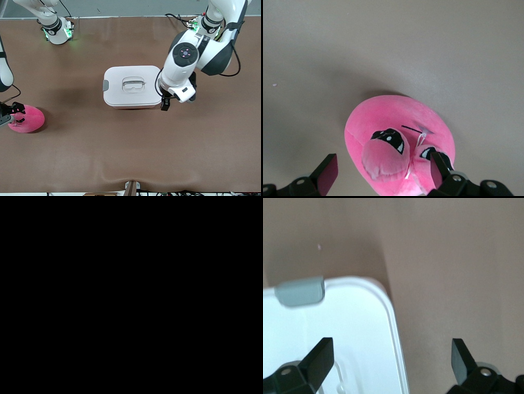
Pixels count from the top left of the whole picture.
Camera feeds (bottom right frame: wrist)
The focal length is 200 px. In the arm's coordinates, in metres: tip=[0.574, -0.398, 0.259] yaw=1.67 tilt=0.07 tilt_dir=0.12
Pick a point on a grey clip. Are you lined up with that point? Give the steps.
Grey clip: pixel (300, 290)
Spot straight below the gripper: (400, 283)
Gap right in the image ≈ -0.129 m
Gap up in the image ≈ 0.025 m (as if seen from straight overhead; perspective puts the point's pixel below the landing spot)
Image right, in the arm's axes = (cos(yaw), sin(yaw)) = (cos(1.67), sin(1.67)) = (-0.099, 0.995)
Image up, in the arm's axes = (-sin(yaw), cos(yaw)) = (-0.995, -0.099)
Move = gap right × image right + gap up × image up = -0.129 × (-0.099, 0.995) + 0.025 × (-0.995, -0.099) = (-0.012, -0.131) m
Target = tip + move = (0.574, -0.398) + (-0.012, -0.131) = (0.562, -0.529) m
Length of the move = √((-0.012)² + (-0.131)²) = 0.132 m
Lined up (within 0.02 m)? 0.132 ≥ 0.02, so no
